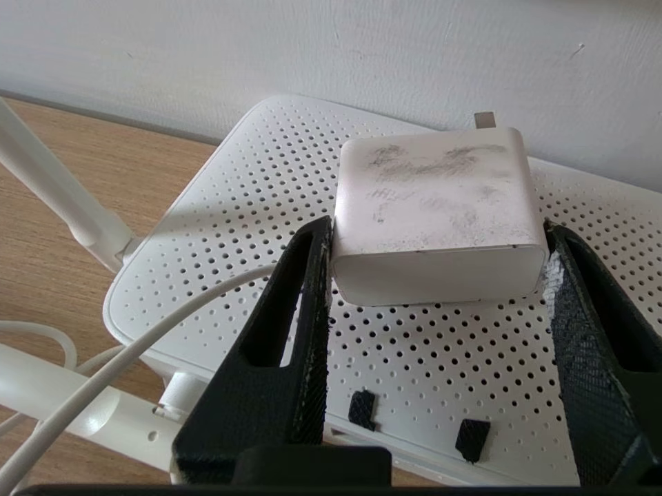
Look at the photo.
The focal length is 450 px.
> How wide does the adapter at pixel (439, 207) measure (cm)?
Something like 5.7 centimetres.
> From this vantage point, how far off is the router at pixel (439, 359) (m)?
The depth is 0.135 metres.
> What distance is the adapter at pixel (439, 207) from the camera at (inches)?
Maybe 5.1 inches.
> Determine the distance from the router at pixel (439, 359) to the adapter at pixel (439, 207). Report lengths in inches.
~1.8 inches
